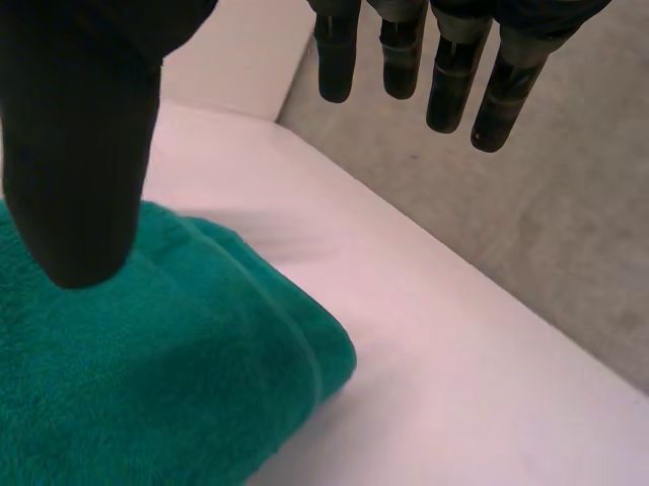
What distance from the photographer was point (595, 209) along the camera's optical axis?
570mm

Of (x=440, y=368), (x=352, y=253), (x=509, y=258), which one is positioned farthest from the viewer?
(x=509, y=258)

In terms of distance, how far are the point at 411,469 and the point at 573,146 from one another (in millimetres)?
534

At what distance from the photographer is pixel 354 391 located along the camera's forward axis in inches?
11.81

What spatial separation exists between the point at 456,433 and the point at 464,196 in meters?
0.467

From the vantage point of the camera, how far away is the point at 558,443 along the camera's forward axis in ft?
1.160

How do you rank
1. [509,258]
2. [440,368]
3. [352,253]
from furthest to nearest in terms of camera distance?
[509,258] > [352,253] > [440,368]

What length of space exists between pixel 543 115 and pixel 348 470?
0.589 m

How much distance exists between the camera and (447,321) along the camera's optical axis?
1.528 feet

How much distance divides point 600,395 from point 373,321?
320 millimetres

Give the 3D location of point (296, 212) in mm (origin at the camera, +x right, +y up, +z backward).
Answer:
(-33, 37, -540)

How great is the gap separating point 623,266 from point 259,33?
0.742 metres

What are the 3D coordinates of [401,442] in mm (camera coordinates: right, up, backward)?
(56, -142, -277)

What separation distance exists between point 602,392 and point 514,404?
205 millimetres

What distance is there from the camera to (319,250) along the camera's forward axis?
0.475 meters

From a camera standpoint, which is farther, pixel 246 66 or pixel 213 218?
pixel 246 66

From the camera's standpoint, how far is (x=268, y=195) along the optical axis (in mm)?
542

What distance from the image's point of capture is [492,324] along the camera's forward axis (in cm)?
51.5

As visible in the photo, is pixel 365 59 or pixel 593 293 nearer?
pixel 593 293

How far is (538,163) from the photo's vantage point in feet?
2.016

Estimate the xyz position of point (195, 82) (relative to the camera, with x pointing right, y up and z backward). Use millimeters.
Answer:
(-239, 299, -755)

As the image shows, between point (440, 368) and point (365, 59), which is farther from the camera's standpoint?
point (365, 59)

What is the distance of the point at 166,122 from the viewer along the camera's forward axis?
627 mm
